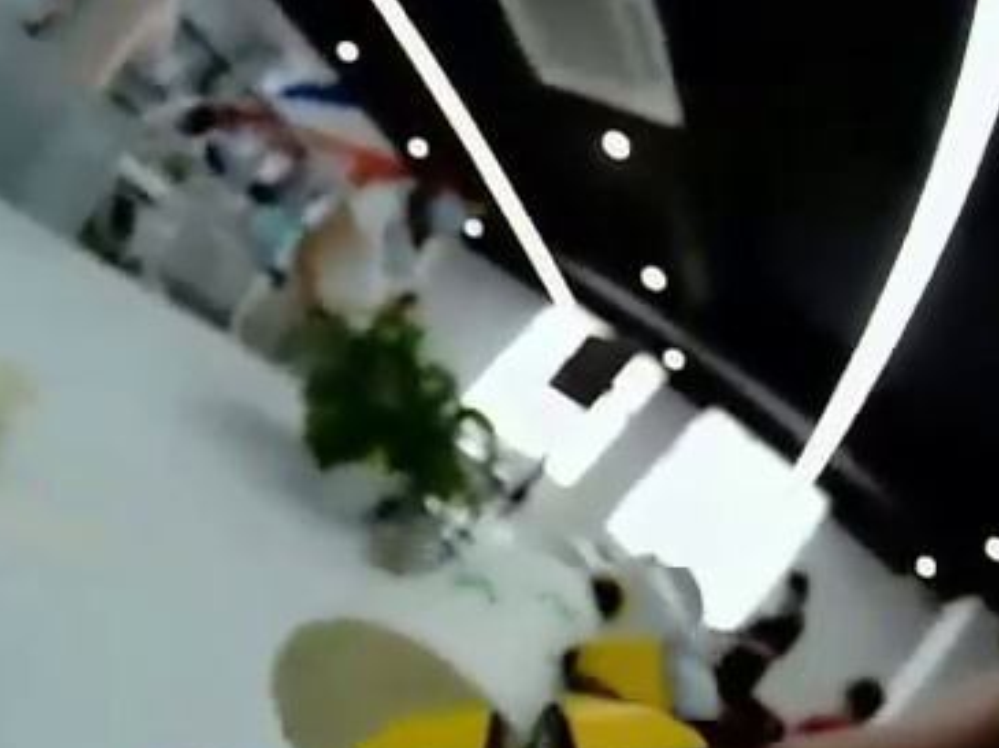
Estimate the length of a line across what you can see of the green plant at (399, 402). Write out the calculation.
Real size ≈ 29.8 cm
Opposite edges: (399, 308), (399, 489)
Apparent size = 489 - 308 = 181 px
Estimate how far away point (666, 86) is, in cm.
203.8
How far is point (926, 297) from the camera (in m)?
2.448
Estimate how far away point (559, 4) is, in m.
1.946
